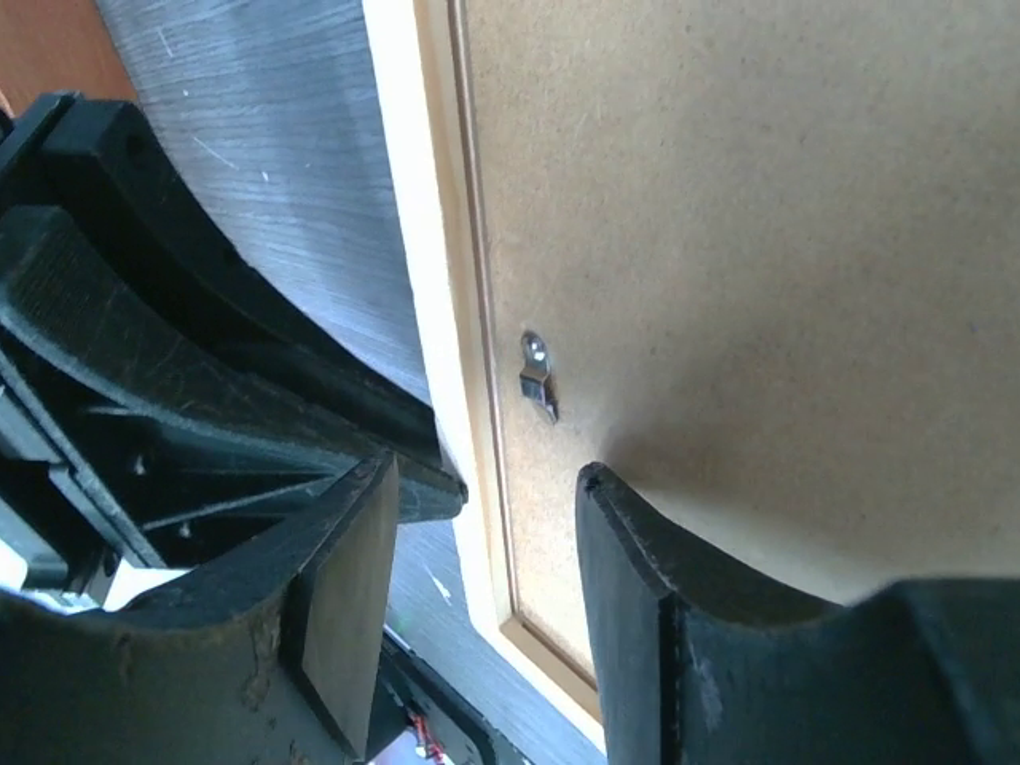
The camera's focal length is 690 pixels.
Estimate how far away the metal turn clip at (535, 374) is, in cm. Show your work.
Physical size ~ 1.8 cm
Opposite edges: (527, 330), (541, 407)
Size in the image = sqrt((541 - 527)**2 + (407 - 330)**2) = 78 px
Depth = focal length * physical size / size in the image = 690 * 1.8 / 78 = 15.9 cm
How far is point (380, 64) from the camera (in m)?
0.131
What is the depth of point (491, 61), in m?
0.123
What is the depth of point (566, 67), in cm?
11.1
